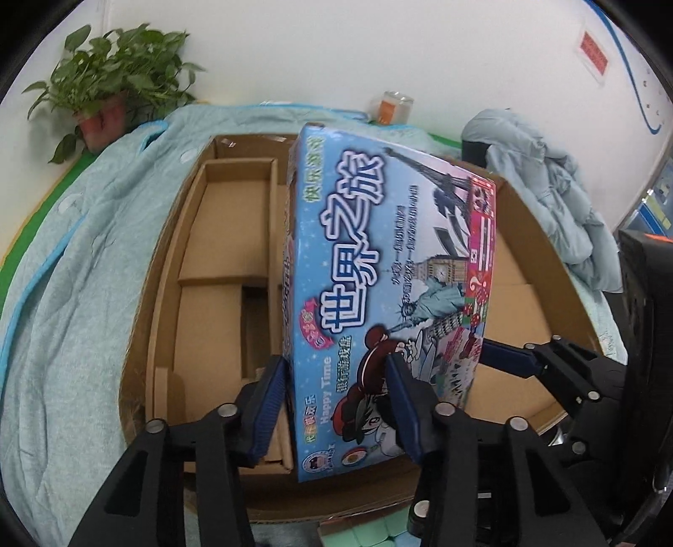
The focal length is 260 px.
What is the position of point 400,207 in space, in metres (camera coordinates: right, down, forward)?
(0.028, -0.037, 0.107)

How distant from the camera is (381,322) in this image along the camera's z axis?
112mm

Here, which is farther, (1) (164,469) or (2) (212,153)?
(2) (212,153)

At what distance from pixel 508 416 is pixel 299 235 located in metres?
0.244

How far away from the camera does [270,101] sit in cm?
54.1

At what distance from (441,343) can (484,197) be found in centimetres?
8.6

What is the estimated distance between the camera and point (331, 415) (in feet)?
0.355

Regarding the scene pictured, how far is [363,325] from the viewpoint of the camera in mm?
109

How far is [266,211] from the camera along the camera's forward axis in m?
0.194

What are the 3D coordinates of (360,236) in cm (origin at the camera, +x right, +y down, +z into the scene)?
(1.0, -2.2, 10.4)

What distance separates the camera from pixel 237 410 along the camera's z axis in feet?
0.246

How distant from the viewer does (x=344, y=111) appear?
1.901 feet

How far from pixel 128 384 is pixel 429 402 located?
14.1cm

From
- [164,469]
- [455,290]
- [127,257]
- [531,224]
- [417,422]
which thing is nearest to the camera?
[164,469]

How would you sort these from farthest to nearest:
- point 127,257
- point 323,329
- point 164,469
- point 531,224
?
point 531,224
point 127,257
point 323,329
point 164,469

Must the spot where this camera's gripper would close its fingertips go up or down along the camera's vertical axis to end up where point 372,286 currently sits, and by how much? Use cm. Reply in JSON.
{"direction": "up", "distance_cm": 3.7}

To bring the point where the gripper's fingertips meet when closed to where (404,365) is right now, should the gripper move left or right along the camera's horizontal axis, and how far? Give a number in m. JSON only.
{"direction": "right", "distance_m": 0.028}

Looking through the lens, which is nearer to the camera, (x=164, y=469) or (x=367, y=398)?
(x=164, y=469)

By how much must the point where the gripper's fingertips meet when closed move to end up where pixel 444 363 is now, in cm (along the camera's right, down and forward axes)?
(6.0, 0.6, 0.1)

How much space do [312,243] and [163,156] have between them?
0.405 m

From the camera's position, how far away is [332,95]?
55.8 centimetres

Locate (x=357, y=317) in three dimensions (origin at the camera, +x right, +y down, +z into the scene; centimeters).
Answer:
(0.9, 1.1, 10.8)

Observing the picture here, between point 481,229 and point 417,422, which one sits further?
point 481,229

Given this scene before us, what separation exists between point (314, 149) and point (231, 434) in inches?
4.11

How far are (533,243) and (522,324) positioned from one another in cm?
13.8

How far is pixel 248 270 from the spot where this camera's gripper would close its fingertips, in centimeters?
8.0

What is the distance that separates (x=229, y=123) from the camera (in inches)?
16.15
